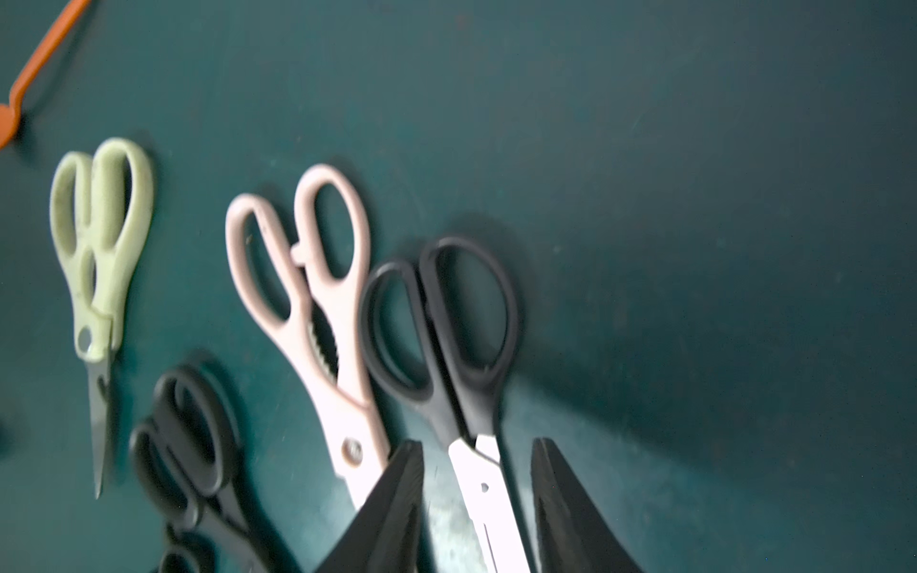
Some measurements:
Q: Is the black-handled scissors at (198, 462) to the gripper's left or to its right?
A: Left.
Q: How far forward is the black-handled scissors at (198, 462), measured from the fingertips along where the gripper points?
A: About 4.6 cm.
